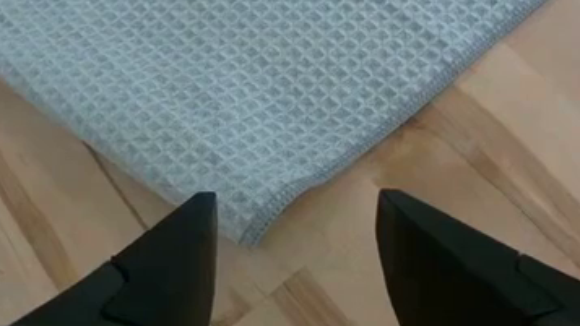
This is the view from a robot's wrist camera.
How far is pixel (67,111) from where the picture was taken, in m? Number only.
0.239
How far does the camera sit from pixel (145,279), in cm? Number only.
6.8
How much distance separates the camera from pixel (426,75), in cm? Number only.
23.6
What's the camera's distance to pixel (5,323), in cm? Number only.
21.7
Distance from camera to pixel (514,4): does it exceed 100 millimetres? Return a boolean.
True
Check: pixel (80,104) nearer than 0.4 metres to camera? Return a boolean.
True
